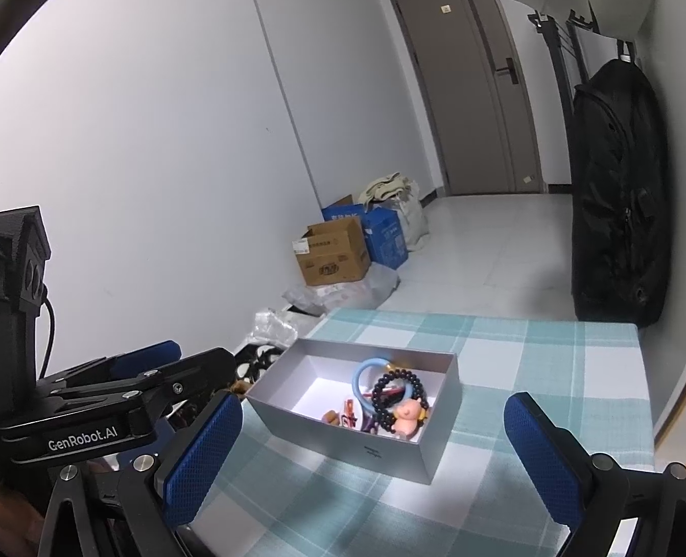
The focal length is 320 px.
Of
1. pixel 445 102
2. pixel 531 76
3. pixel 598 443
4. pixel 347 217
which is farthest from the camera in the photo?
pixel 445 102

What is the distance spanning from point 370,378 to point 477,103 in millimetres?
2424

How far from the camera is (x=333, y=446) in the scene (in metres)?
0.239

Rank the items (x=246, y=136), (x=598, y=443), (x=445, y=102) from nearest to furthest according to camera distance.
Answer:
1. (x=598, y=443)
2. (x=246, y=136)
3. (x=445, y=102)

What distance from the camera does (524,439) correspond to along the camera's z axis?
0.077 meters

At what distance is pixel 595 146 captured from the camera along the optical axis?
28.7cm

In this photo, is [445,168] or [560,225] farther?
[445,168]

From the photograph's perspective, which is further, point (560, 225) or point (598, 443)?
point (560, 225)

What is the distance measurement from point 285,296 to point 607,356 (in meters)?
1.248

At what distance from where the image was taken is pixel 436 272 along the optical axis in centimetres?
141.2

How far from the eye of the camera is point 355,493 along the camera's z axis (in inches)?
8.51

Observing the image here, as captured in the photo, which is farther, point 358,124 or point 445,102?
point 445,102

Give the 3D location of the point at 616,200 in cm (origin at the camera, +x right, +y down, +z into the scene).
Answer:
(35.3, -11.3, 28.9)

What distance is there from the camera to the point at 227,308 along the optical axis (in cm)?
115.8

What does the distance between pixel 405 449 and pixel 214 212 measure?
111.0 centimetres

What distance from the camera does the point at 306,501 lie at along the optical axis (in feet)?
0.721

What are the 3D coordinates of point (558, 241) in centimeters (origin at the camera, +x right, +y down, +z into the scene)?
(107.4, -20.8, 131.6)

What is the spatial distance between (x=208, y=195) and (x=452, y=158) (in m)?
2.022

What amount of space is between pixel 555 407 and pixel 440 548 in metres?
0.160

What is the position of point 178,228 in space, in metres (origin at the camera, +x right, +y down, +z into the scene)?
(-0.581, -0.182, 0.989)

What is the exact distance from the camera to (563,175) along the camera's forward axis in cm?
184.5

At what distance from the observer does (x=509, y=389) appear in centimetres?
26.0

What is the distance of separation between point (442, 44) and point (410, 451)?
267.4cm
